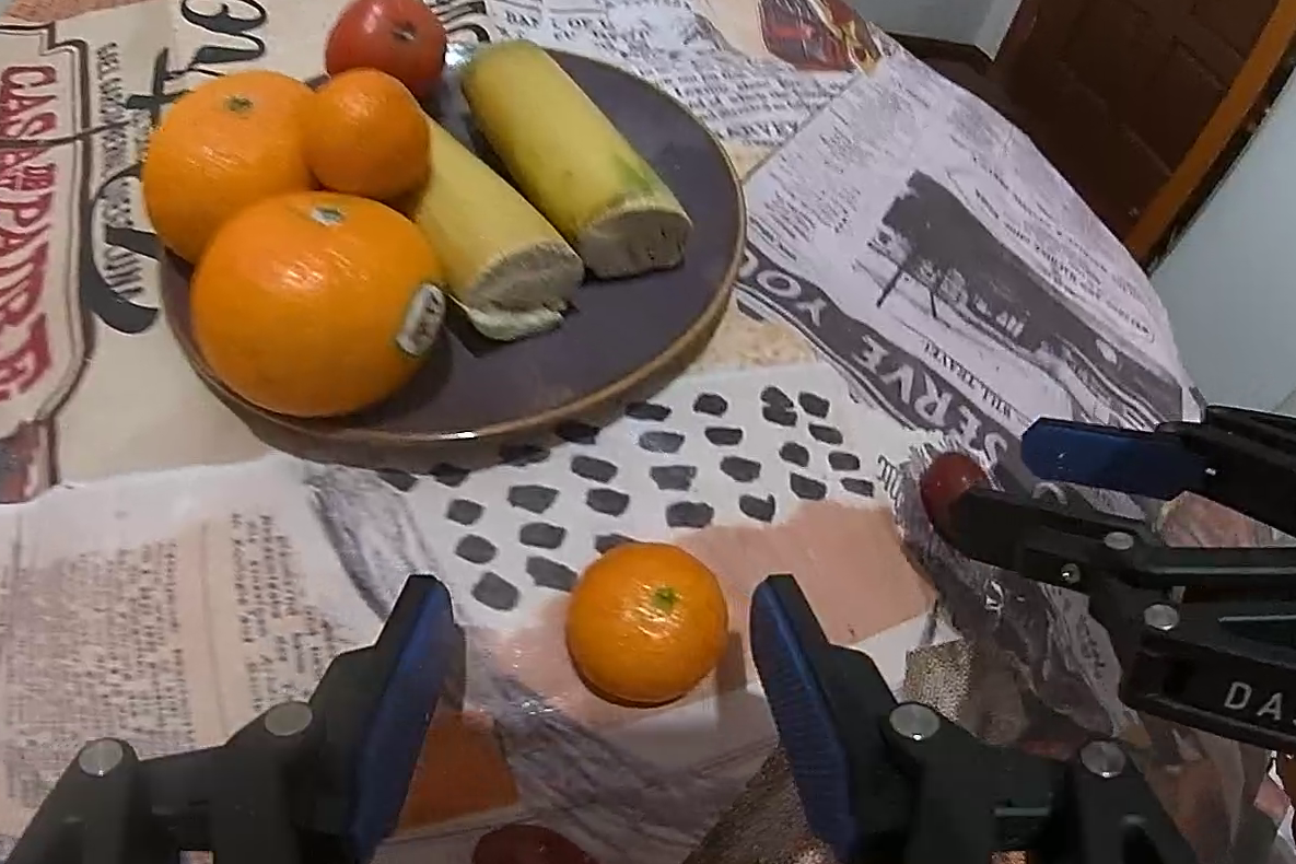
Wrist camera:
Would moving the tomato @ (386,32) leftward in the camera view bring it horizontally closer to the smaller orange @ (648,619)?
No.
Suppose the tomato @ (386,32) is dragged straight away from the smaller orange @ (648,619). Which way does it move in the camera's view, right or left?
Left.
